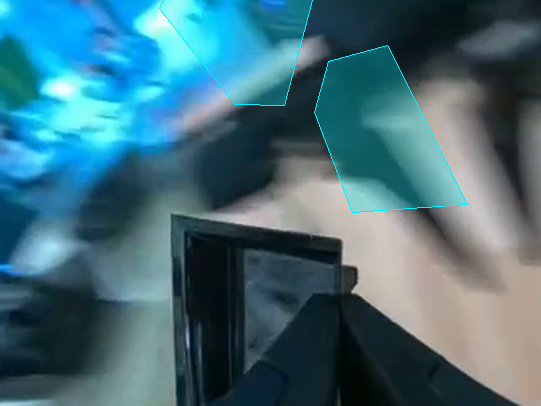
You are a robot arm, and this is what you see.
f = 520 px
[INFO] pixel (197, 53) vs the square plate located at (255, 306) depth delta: 3.60 m
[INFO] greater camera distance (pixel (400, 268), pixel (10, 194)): pixel (10, 194)
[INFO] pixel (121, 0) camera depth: 3.48 m
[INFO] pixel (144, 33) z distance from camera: 3.57 m
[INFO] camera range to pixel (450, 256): 0.19 m
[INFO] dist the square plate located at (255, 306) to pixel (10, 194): 3.74 m
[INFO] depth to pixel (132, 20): 3.54 m
